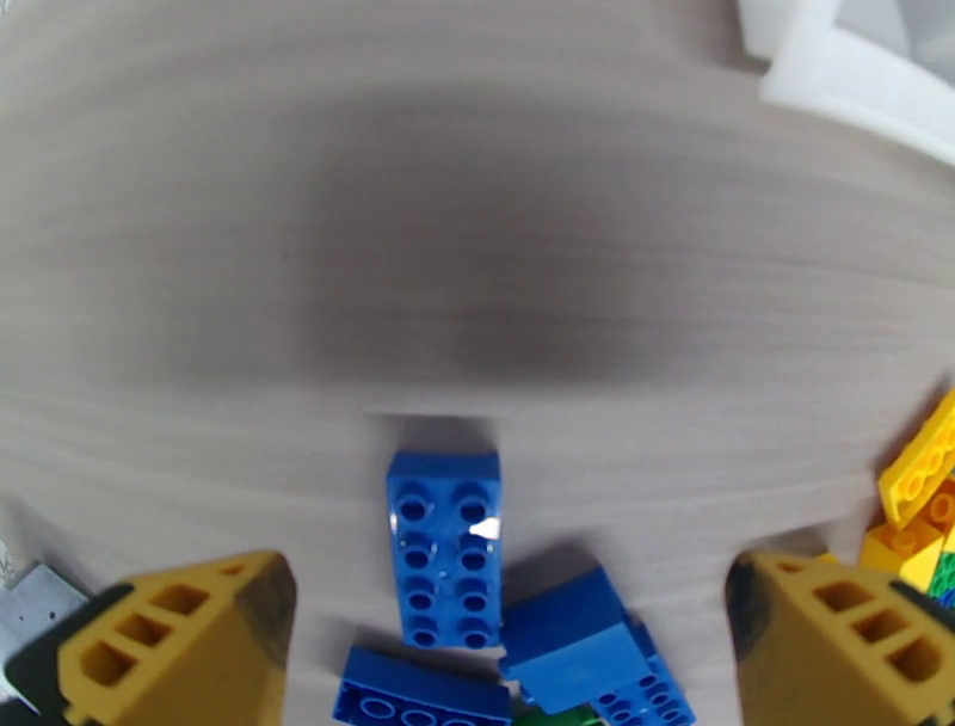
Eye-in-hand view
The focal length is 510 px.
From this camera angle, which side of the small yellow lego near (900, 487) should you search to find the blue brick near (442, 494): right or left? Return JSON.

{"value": "left"}

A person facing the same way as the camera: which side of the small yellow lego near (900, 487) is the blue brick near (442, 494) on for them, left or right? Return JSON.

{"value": "left"}

